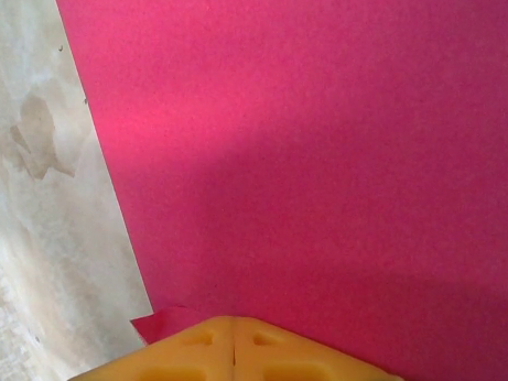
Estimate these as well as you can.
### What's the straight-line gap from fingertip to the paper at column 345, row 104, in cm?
5.8 centimeters

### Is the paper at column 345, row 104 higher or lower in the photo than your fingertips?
higher

